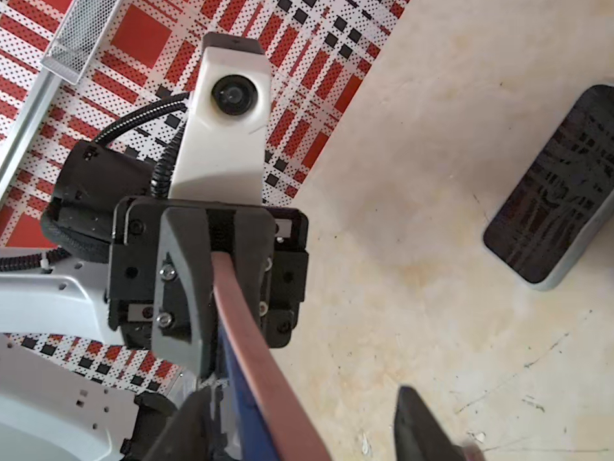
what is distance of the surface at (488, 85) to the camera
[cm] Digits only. 45.2
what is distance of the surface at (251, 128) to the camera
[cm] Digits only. 20.6
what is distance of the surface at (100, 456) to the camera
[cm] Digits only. 47.6
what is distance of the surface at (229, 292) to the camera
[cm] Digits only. 15.8
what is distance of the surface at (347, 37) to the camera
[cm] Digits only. 74.8
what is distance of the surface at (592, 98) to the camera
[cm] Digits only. 33.0
